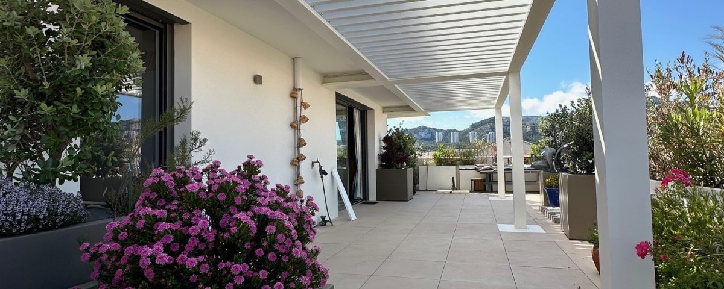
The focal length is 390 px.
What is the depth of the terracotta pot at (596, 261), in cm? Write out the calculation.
Edge pixels: (595, 244), (598, 273)
Real span ≈ 24.6 cm
Span in the image = √((598 - 595)² + (273 - 244)²) = 29 px
Depth = focal length · real span / span in the image = 390 · 24.6 / 29 = 330.8 cm
